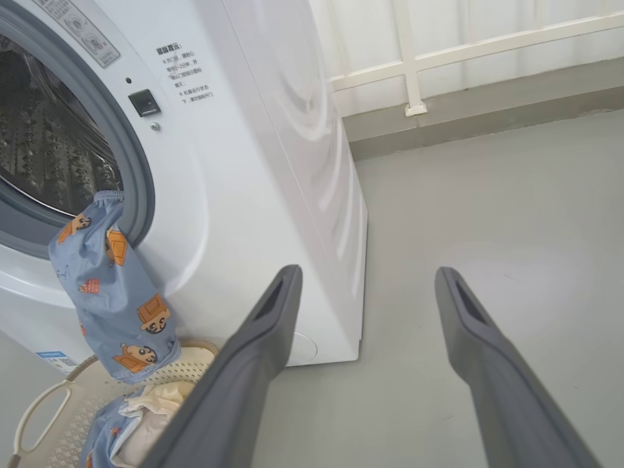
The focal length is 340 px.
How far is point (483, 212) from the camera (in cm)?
76.7
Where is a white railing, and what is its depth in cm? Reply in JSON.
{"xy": [414, 62], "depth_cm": 103.2}
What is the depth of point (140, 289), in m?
0.411
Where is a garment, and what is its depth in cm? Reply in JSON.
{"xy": [125, 314], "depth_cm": 39.9}
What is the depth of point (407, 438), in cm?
44.1
